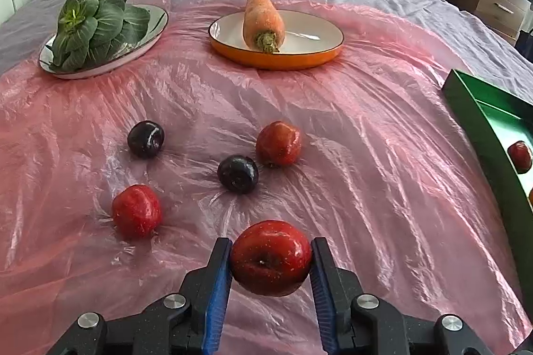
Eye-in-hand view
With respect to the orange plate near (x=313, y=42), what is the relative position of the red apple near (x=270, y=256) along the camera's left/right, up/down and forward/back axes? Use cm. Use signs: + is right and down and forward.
(-5.6, 19.4, -24.4)
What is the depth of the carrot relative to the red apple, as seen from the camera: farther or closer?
farther
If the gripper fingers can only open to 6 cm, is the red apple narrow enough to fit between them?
Yes.
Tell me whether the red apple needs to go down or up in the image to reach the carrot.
up
